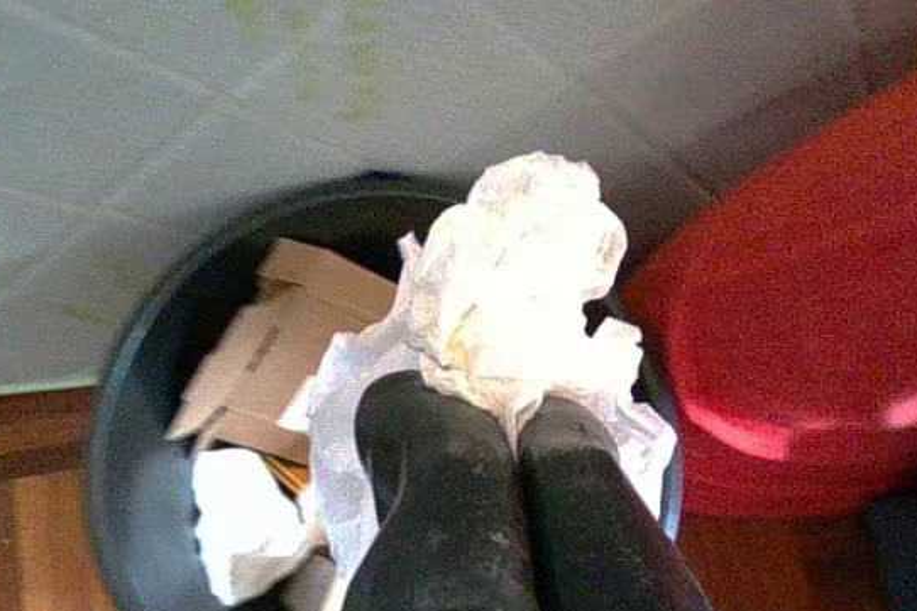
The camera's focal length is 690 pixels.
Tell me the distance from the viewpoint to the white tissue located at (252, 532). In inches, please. 16.9
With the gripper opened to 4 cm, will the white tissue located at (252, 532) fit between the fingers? No.
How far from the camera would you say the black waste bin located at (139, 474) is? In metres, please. 0.355
